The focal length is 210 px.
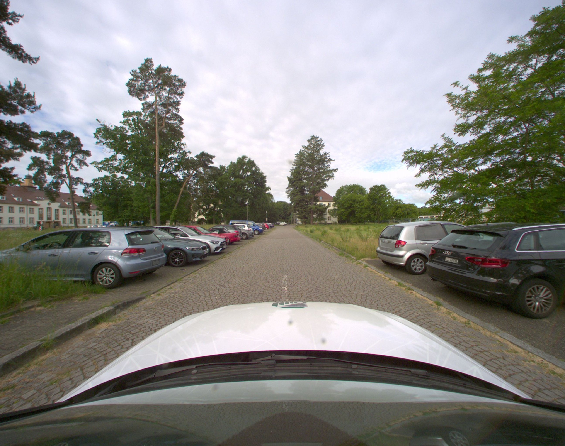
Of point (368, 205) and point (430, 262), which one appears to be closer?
point (430, 262)

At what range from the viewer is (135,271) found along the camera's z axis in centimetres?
527

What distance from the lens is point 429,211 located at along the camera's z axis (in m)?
11.2

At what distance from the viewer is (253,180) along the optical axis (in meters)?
76.2

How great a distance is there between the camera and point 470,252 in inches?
145

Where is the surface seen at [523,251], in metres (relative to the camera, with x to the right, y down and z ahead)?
(3.82, 0.47, 3.41)

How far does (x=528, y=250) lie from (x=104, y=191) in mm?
82605

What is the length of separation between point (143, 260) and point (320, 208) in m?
62.5

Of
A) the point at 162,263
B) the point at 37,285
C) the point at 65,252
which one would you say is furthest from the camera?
the point at 162,263

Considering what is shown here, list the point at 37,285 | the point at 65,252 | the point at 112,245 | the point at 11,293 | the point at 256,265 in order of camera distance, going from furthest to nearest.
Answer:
the point at 256,265, the point at 112,245, the point at 65,252, the point at 37,285, the point at 11,293

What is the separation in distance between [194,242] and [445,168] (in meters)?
11.3

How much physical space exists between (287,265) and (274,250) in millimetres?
4245

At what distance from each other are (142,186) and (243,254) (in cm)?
4924

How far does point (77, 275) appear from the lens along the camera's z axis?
15.9 ft

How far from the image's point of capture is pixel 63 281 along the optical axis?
4.39 metres

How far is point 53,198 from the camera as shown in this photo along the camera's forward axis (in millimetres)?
43892

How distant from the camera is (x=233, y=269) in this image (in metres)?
6.99

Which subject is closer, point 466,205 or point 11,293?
point 11,293

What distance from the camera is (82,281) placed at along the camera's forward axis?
200 inches

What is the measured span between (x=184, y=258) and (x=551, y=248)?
9.14m

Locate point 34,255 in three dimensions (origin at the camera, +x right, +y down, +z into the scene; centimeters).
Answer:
(-492, 66, 413)

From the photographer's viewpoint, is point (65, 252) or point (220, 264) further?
point (220, 264)

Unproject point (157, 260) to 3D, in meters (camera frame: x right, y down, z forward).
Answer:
(-3.66, 1.09, 6.03)
